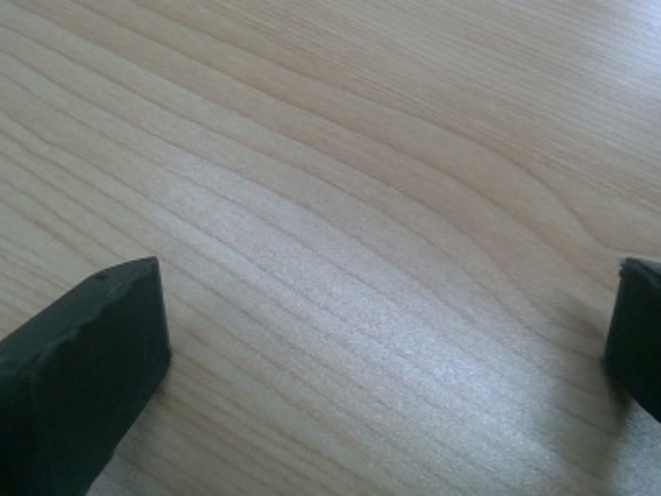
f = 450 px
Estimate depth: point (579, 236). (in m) approx. 0.106 m
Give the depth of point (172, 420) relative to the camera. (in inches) approx. 3.6 in
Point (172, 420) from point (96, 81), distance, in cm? approx. 10.1 cm
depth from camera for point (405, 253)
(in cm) approx. 10.6 cm
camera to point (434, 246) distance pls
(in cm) approx. 10.7 cm
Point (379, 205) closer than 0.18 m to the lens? yes
